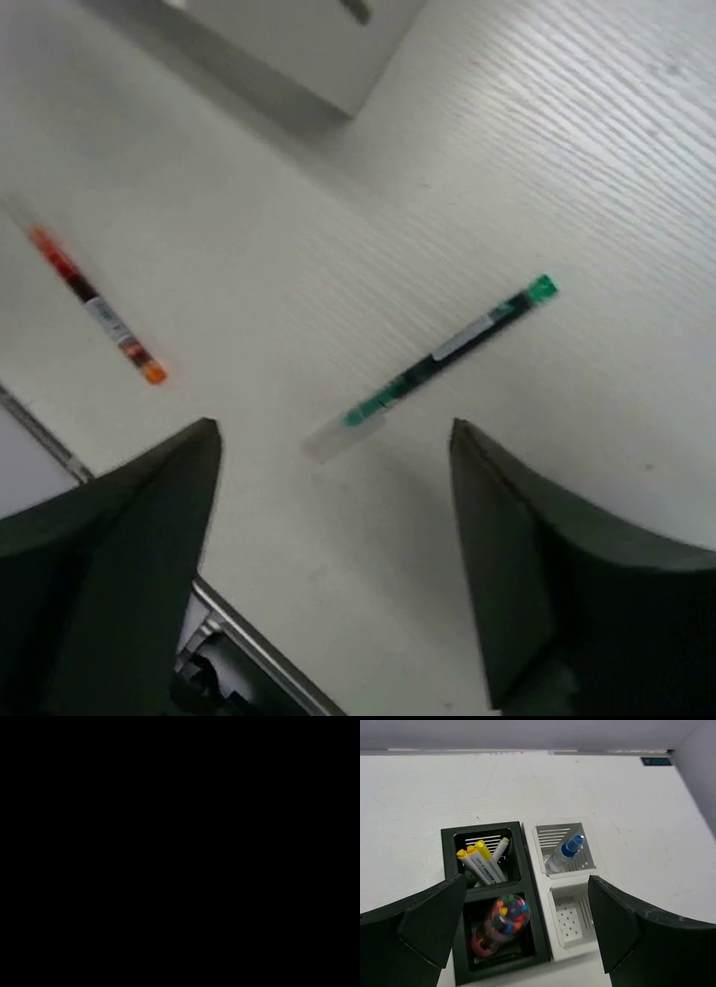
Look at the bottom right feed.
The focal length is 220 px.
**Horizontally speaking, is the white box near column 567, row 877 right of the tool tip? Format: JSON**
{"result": true}

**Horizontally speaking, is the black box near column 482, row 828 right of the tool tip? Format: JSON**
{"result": false}

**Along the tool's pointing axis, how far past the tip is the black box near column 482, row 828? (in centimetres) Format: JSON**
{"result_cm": 13.5}

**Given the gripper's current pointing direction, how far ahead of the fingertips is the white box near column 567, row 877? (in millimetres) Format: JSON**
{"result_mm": 83}

